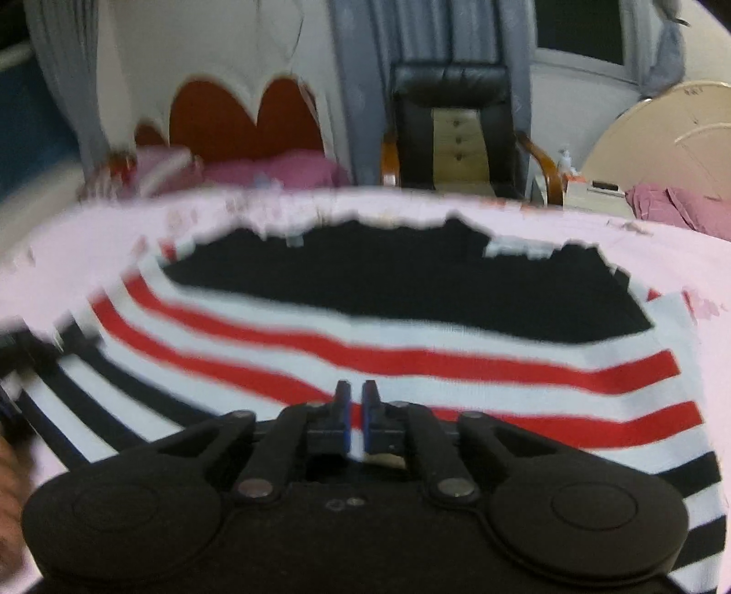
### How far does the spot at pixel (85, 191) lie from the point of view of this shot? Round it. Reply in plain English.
The distance from the camera to the spot at pixel (85, 191) is 1.3 m.

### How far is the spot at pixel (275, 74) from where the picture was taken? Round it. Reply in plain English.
The picture puts the spot at pixel (275, 74) at a depth of 1.3 m.

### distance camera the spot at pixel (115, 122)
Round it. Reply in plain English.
From the viewpoint of this photo, the spot at pixel (115, 122) is 1.5 m away.

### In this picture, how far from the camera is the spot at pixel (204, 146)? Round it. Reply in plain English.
The spot at pixel (204, 146) lies at roughly 1.6 m from the camera.

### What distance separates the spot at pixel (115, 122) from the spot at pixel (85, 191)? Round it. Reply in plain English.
Measured in 3D, the distance from the spot at pixel (115, 122) to the spot at pixel (85, 191) is 0.6 m.

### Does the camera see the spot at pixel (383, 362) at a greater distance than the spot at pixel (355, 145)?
Nope.

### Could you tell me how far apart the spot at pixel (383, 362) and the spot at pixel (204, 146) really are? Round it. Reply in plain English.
A straight line from the spot at pixel (383, 362) to the spot at pixel (204, 146) would be 1.9 m long.

